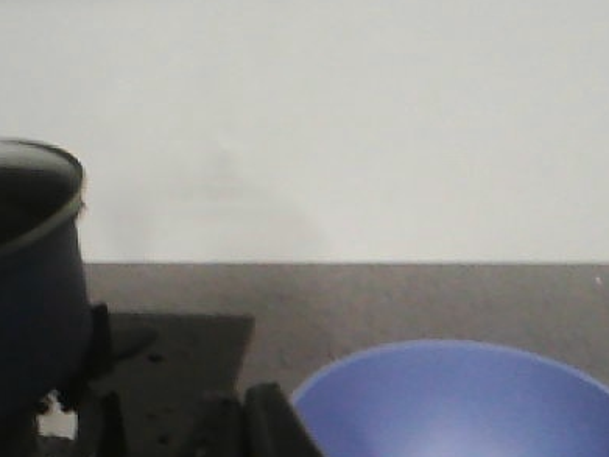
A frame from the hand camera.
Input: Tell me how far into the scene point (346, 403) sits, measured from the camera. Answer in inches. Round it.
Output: 14 in.
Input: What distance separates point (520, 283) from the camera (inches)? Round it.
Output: 23 in.
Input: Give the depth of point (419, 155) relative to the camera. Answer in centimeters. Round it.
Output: 61 cm.
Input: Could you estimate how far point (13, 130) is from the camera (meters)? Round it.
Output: 0.61 m.
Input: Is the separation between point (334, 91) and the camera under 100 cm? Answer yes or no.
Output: Yes.
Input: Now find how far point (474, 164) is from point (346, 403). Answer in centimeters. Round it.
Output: 30 cm.
